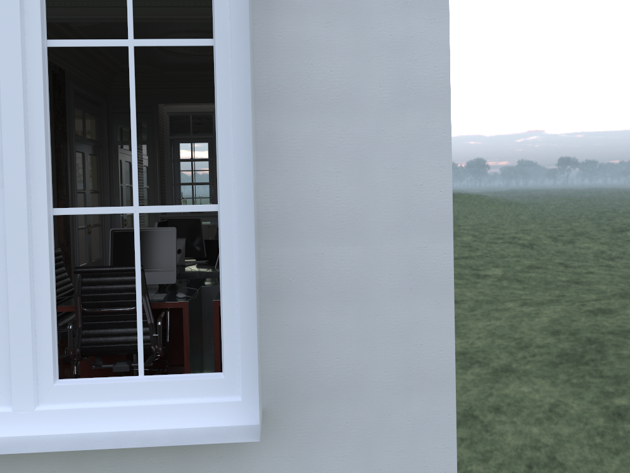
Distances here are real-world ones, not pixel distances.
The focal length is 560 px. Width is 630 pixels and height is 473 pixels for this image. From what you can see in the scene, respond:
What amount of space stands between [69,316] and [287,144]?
3592 mm

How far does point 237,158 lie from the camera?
182 centimetres

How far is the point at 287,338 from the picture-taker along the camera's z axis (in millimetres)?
2015

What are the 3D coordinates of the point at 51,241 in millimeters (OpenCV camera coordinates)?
(-859, 15, 1832)

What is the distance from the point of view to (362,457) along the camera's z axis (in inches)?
81.2

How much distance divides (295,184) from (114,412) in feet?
3.15

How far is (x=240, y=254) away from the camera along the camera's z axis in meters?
1.85

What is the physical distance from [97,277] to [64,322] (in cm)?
137

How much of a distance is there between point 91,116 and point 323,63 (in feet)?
18.5

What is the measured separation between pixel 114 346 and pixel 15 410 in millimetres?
1846

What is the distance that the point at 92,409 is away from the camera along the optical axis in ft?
6.08

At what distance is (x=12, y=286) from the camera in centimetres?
181

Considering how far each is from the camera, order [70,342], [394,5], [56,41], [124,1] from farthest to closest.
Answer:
[124,1] > [70,342] > [394,5] > [56,41]

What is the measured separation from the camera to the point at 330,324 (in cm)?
202

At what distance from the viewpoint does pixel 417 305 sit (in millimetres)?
2034

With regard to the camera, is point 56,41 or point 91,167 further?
point 91,167

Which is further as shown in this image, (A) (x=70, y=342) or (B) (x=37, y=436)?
(A) (x=70, y=342)

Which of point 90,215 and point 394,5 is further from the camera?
point 90,215

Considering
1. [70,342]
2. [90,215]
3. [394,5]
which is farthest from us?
[90,215]

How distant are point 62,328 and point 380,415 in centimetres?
331

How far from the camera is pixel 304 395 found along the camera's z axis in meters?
2.03

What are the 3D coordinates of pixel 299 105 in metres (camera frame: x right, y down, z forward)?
(-0.06, -0.46, 1.95)

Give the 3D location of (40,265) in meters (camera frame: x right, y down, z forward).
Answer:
(-0.89, 0.09, 1.82)
